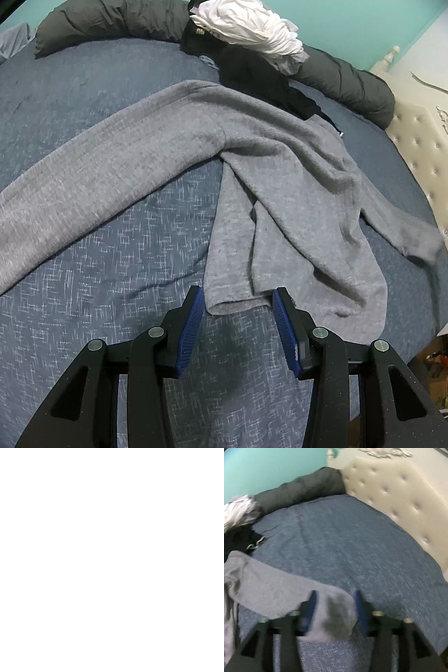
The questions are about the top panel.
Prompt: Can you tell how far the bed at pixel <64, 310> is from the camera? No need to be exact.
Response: 16 cm.

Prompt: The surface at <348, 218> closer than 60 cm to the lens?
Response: Yes.

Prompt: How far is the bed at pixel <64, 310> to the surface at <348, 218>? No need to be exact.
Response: 48 cm.

